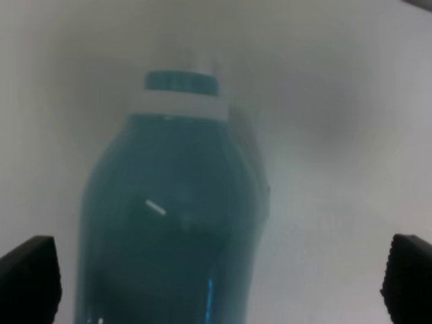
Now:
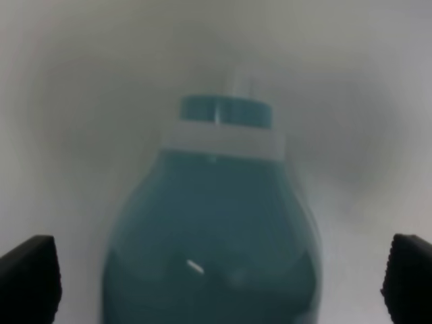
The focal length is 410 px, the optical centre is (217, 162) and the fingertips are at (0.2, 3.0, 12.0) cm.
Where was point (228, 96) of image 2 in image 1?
[185, 71]
